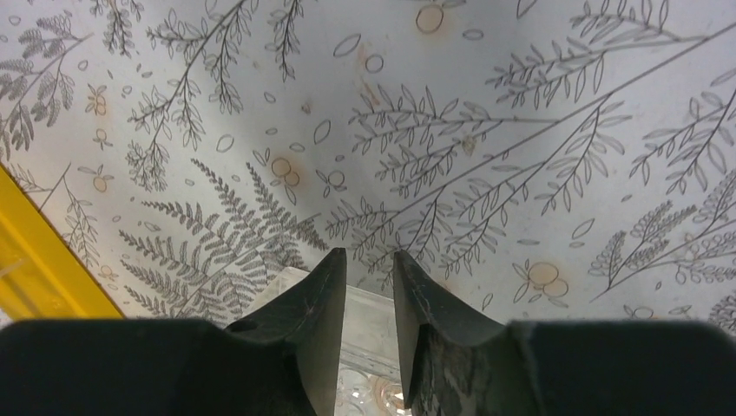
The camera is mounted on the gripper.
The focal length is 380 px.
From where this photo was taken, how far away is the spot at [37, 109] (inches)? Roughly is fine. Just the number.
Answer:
7
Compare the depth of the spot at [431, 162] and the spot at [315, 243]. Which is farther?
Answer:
spot at [315, 243]
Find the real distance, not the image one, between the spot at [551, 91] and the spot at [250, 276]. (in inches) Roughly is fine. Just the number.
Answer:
6
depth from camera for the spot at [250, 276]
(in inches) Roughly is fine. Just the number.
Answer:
7
